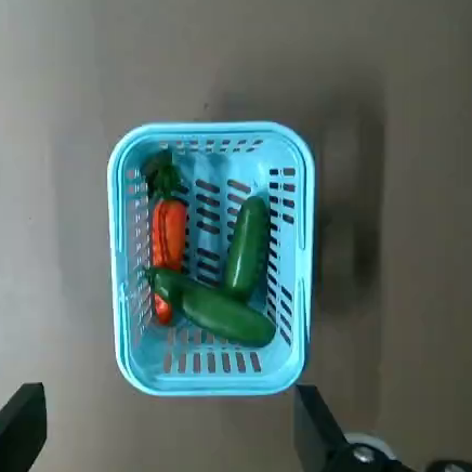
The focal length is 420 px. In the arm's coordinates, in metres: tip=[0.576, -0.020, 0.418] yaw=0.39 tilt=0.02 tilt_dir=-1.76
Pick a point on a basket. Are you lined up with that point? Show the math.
Basket: pixel (228, 162)
Going straight down, the gripper lands at: (193, 240)
Offset right in the picture ≈ 0.046 m
Offset up in the picture ≈ 0.102 m
Picture right, in the arm's axes = (cos(yaw), sin(yaw)) = (cos(0.39), sin(0.39)) = (0.925, 0.380)
Picture up, in the arm's axes = (-sin(yaw), cos(yaw)) = (-0.380, 0.925)
Move = offset right × picture right + offset up × picture up = 0.046 × (0.925, 0.380) + 0.102 × (-0.380, 0.925) = (0.004, 0.112) m
Goal = tip + move = (0.576, -0.020) + (0.004, 0.112) = (0.580, 0.092) m
Length of the move = √(0.004² + 0.112²) = 0.112 m
Lined up (within 0.02 m)? 0.112 ≥ 0.02, so no
